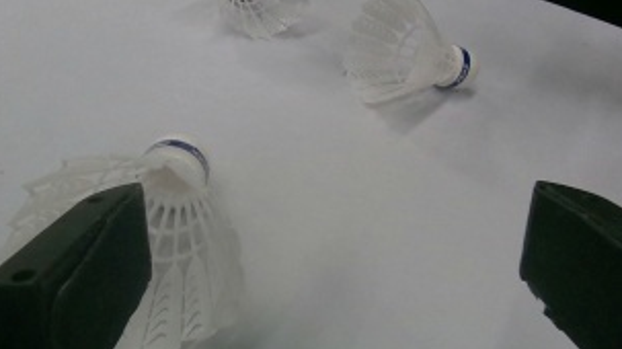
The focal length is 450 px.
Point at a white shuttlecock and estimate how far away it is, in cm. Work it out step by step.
Position in the image: (401, 60)
Edges: (361, 95), (434, 26)
Size in pixels = √((434 - 361)² + (95 - 26)²) = 100 px
Actual size ≈ 5.6 cm
Depth = focal length × actual size / size in pixels = 450 × 5.6 / 100 = 25.2 cm
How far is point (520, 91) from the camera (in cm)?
30.2
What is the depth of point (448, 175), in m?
0.22
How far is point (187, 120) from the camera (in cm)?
22.2
